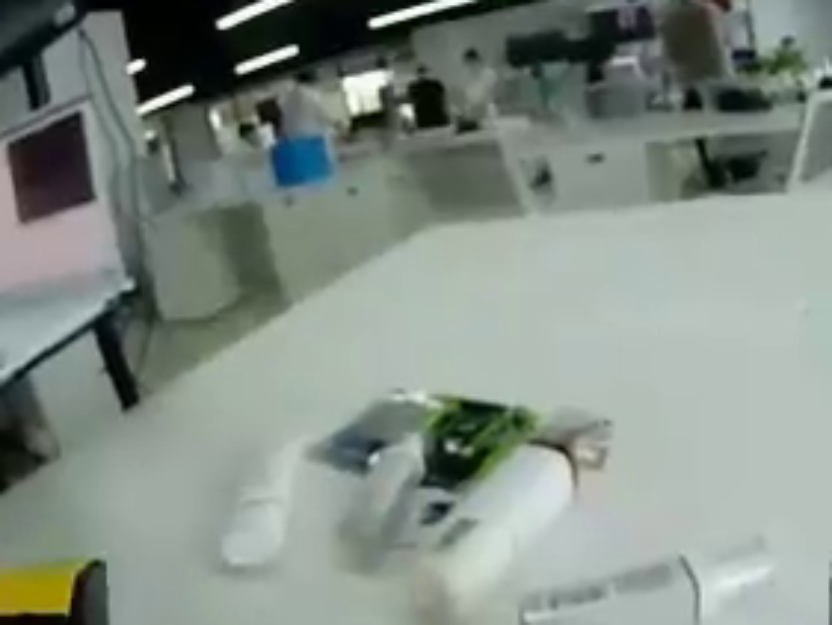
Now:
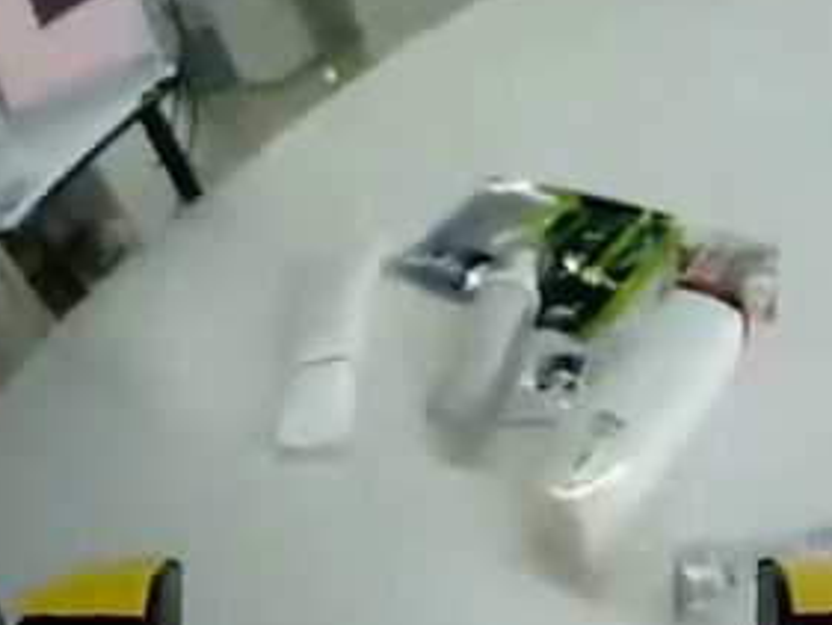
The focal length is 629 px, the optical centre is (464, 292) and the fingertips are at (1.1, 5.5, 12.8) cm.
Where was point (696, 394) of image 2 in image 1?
[534, 507]
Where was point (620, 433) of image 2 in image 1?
[475, 530]
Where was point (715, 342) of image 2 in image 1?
[548, 475]
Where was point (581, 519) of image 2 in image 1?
[449, 581]
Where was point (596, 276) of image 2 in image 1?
[469, 452]
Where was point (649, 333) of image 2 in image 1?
[501, 472]
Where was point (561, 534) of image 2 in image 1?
[436, 602]
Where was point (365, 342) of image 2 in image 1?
[291, 495]
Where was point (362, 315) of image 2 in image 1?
[289, 477]
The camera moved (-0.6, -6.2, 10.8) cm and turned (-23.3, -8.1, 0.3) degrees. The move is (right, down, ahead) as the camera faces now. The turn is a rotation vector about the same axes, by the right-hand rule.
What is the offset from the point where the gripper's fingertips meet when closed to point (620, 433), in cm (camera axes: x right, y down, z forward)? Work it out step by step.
Same point in image 1: (475, 530)
Lens distortion: small
Without the rotation = (475, 530) rotated by (23.3, 8.1, -0.3) degrees = (563, 264)
Parallax in y = 264 − 433 = -169 px
Pixels from centre = 264 − 292 = -28 px
Depth = (focal length × move down − pixels from centre × move ahead) ÷ parallax = (629 × (-6.2) − (-28) × 10.8) ÷ (-169) = (-3899.8 − (-302.4)) ÷ (-169) = -3597.4 ÷ (-169) = 21.3 cm
Right of the camera ≈ 5.5 cm
Down from the camera ≈ 5.0 cm
Offset = (right, down, depth) − fingertips = (5.5, 5.0, 21.3) − (1.1, 5.5, 12.8) = (4.4, -0.5, 8.5) cm
Between the fingers? no
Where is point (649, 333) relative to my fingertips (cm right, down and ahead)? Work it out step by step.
Same point in image 1: (501, 472)
Lens distortion: small
Without the rotation = (501, 472) rotated by (23.3, 8.1, -0.3) degrees = (590, 211)
Parallax in y = 211 − 333 = -122 px
Pixels from centre = 211 − 292 = -81 px
Depth = (focal length × move down − pixels from centre × move ahead) ÷ parallax = (629 × (-6.2) − (-81) × 10.8) ÷ (-122) = (-3899.8 − (-874.8)) ÷ (-122) = -3025 ÷ (-122) = 24.8 cm
Right of the camera ≈ 7.6 cm
Down from the camera ≈ 1.7 cm
Offset = (right, down, depth) − fingertips = (7.6, 1.7, 24.8) − (1.1, 5.5, 12.8) = (6.5, -3.8, 12.0) cm
Between the fingers? no
